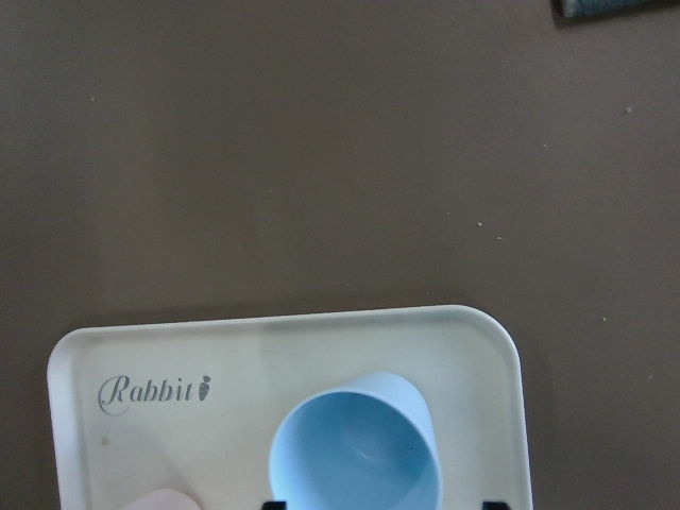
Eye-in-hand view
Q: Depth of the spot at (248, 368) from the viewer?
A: ~309 millimetres
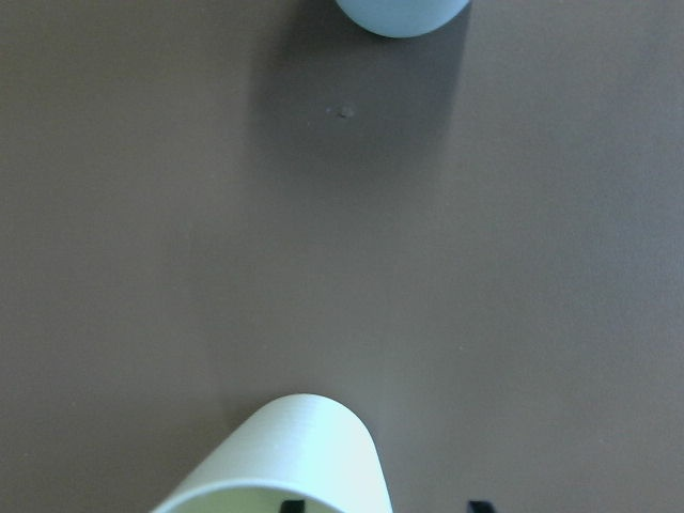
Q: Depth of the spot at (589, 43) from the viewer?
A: ~182 millimetres
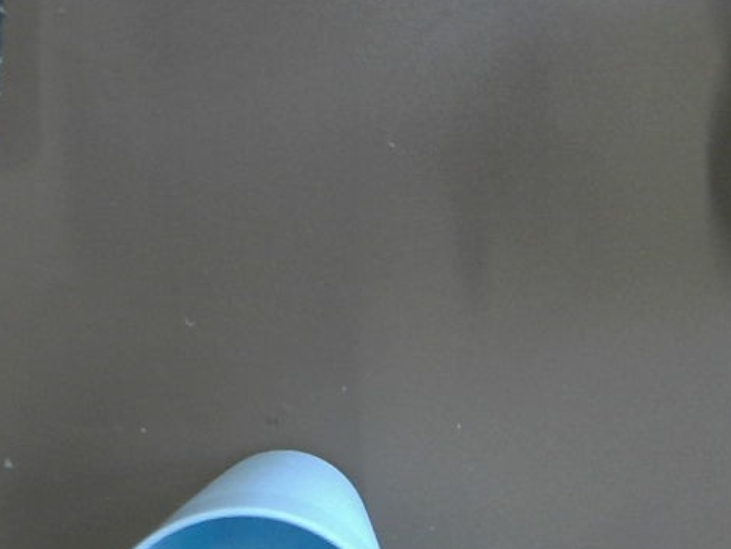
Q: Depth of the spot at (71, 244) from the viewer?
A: ~246 millimetres
